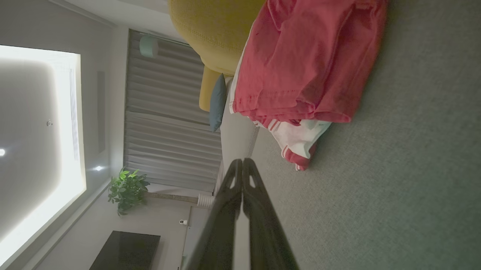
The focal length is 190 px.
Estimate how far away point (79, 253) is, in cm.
239.4
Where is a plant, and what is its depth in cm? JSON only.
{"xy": [127, 189], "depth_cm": 325.7}
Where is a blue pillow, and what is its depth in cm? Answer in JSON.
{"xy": [219, 92], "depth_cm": 173.9}
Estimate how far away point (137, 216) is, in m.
3.22
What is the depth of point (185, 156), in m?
4.10
